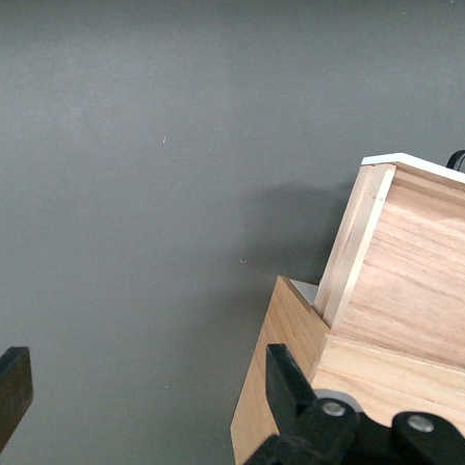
remaining stroke from the jaw tips to the black bar handle (cm): 25.7
in-plane offset from the tool axis to the black bar handle (cm): 29.8 to the right; 9.8 up
